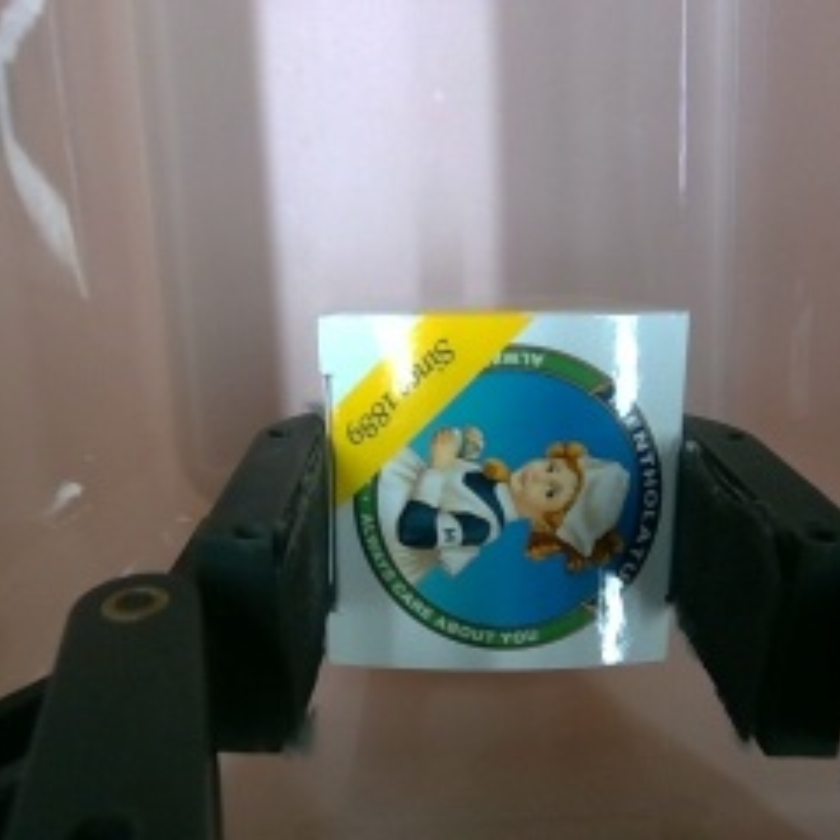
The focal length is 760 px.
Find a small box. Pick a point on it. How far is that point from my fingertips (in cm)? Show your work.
Where the fingertips would meet: at (489, 464), depth ≈ 11.2 cm
Small box: at (505, 411), depth ≈ 9.5 cm
Forward = object depth − fingertip depth = 9.5 − 11.2 = -1.7 cm
Right of the fingertips ≈ 0.1 cm
Down from the fingertips ≈ -0.8 cm
Straight-line distance = √(forward² + right² + down²) = √((-1.7)² + 0.1² + (-0.8)²) = 1.9 cm
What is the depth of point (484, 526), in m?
0.097
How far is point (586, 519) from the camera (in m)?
0.097
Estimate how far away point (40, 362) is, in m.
0.189
